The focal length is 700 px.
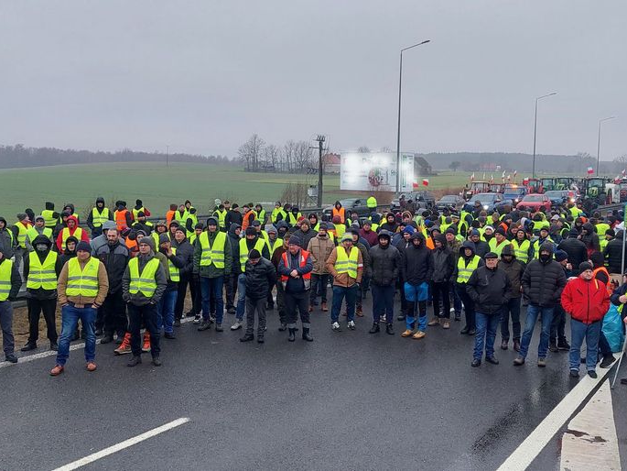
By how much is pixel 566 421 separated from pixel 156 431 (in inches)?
171

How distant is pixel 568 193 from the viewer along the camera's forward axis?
42.3 m

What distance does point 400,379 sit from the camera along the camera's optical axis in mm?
8968

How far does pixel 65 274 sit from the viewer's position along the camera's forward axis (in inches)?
368

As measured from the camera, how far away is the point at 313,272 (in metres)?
12.6

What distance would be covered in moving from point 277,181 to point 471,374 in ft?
235

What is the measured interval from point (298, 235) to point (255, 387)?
539 centimetres

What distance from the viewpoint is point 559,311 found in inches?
399

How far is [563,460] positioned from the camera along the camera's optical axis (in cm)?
643

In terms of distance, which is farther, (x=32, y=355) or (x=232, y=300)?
(x=232, y=300)

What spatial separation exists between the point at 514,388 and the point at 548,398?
0.50 metres

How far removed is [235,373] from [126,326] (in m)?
2.31

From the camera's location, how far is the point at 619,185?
5054cm

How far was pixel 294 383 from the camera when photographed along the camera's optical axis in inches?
344

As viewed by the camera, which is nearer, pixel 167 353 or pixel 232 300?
pixel 167 353

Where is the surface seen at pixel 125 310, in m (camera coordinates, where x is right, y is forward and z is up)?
(-2.83, 10.65, -1.13)

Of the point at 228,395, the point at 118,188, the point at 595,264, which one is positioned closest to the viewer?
the point at 228,395

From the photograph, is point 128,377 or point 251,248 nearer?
point 128,377

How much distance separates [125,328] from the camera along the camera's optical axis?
10.5m

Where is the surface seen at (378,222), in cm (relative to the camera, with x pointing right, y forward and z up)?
(159, 1690, 32)

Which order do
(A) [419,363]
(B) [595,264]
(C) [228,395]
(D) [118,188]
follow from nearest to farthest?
(C) [228,395] → (A) [419,363] → (B) [595,264] → (D) [118,188]

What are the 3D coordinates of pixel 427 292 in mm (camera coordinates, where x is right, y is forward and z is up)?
(1887, 11392, -942)

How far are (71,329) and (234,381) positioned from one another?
223cm
